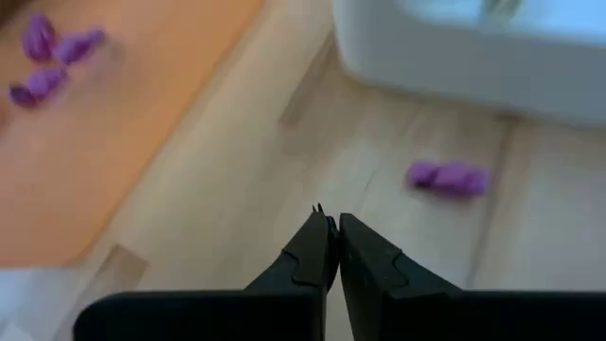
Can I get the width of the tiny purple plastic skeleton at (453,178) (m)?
0.014

